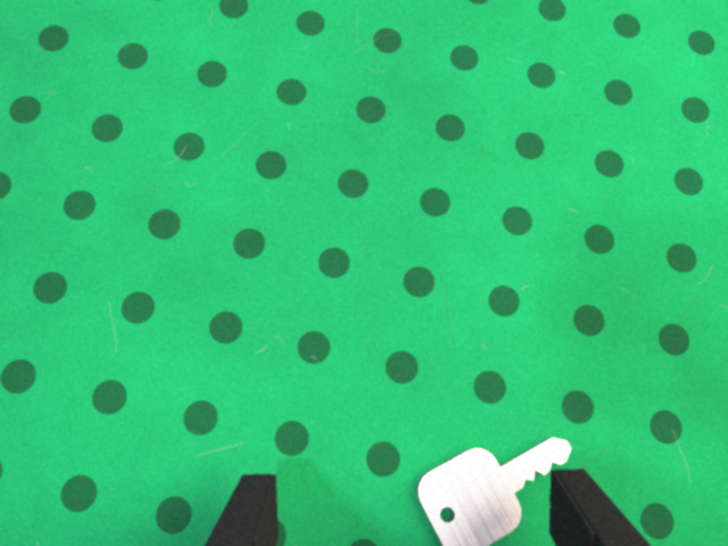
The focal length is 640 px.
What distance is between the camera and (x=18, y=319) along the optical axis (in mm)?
176

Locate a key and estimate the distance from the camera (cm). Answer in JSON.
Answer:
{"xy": [482, 491], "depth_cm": 16.8}

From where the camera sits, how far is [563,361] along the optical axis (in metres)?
0.18

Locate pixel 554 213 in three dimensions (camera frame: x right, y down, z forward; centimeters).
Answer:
(5.8, -1.8, 19.2)

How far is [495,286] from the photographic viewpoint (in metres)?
0.19

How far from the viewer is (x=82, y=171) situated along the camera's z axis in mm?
188

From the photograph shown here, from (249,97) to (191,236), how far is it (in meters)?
0.05

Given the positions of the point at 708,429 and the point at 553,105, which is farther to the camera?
the point at 553,105

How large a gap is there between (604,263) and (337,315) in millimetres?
81

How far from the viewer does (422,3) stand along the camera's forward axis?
20.8cm

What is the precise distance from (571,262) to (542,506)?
0.07 metres

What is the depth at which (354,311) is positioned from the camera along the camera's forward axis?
182 millimetres

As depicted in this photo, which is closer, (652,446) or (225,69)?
(652,446)

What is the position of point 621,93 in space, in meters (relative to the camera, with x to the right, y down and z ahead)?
(0.082, -0.057, 0.204)

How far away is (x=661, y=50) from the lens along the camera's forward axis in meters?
0.21

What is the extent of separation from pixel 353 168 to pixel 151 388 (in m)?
0.09

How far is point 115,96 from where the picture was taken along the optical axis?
194 millimetres
